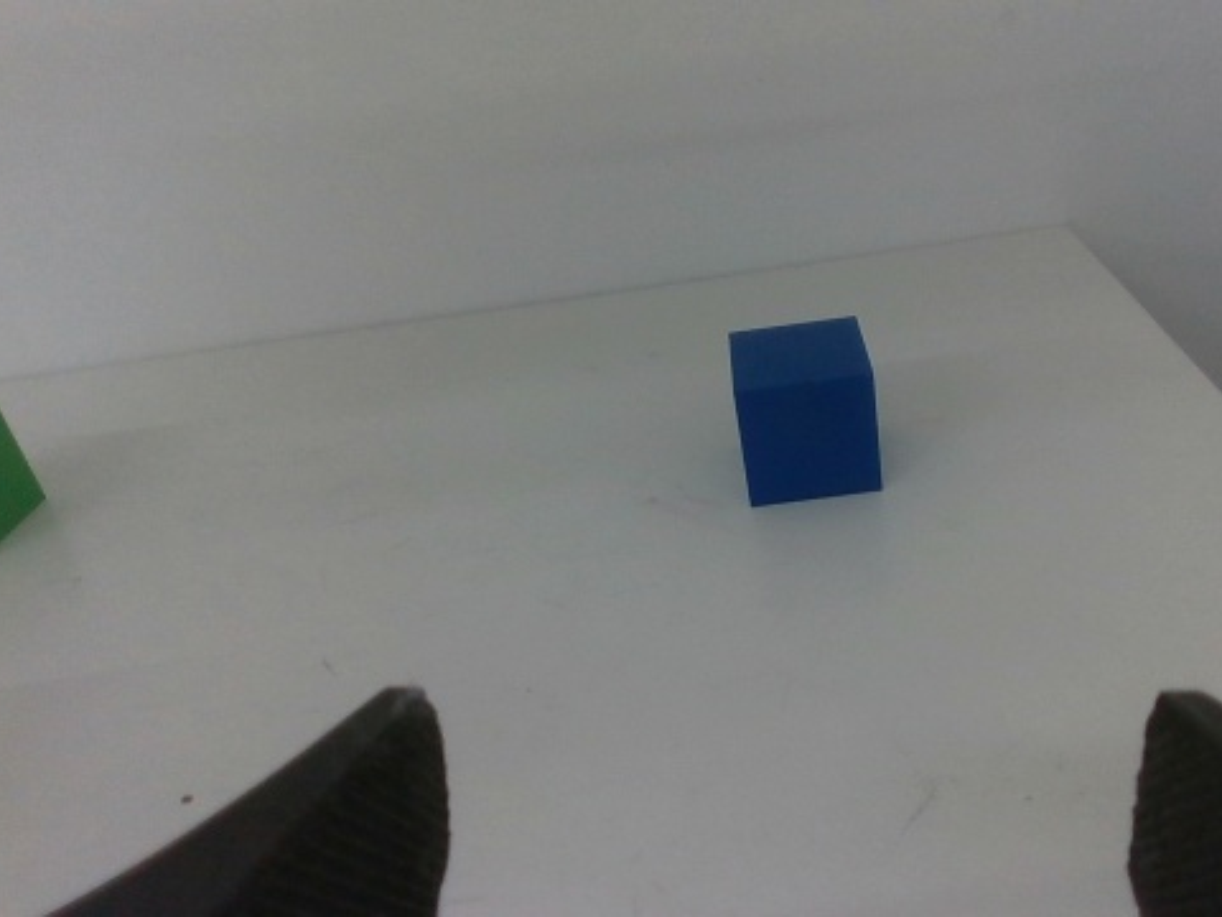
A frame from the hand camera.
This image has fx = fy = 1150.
Determine the physical width of the blue cube.
Options: 2 inches | 9 inches | 4 inches
-> 2 inches
Estimate the camera's range to the blue cube.
Options: 27 inches | 16 inches
-> 16 inches
